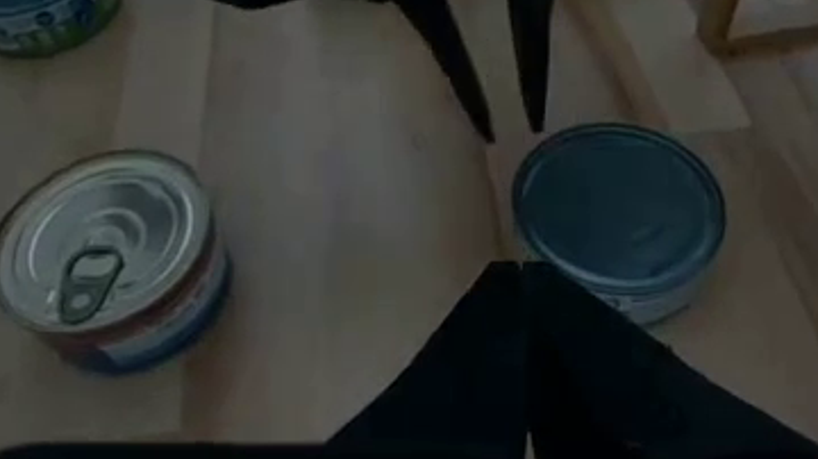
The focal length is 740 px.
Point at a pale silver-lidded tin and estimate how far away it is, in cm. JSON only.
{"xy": [616, 214], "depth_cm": 29.7}
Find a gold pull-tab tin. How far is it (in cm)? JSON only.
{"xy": [85, 255], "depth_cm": 28.3}
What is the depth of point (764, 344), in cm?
29.0
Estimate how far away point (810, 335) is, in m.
0.29
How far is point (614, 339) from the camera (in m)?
0.08
